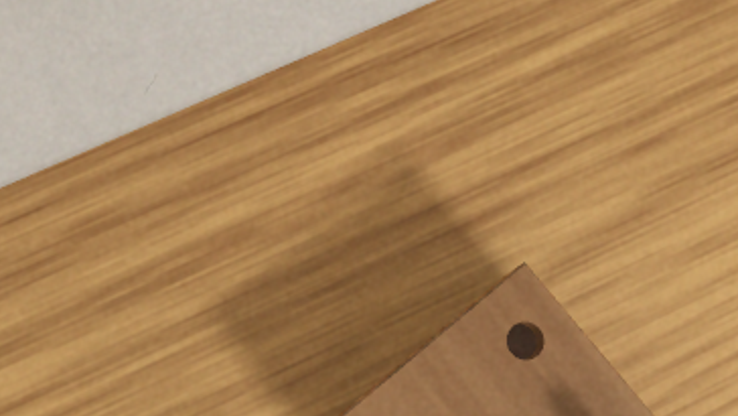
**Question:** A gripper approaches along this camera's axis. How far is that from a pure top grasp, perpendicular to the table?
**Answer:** 9°.

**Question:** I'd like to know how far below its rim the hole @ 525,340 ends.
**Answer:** 0.010m.

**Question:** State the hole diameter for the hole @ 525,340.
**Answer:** 0.008m.

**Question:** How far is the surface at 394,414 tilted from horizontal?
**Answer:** 0°.

